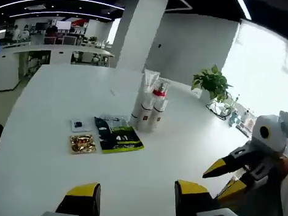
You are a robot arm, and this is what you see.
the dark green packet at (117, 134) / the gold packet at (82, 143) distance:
0.104 meters
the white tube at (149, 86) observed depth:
0.376 meters
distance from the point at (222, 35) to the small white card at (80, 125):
2.978 meters
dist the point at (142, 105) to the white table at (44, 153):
0.295 meters
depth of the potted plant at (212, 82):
1.010 meters
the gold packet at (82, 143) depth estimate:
0.281 meters
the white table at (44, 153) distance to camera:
0.208 meters
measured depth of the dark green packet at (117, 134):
0.352 meters
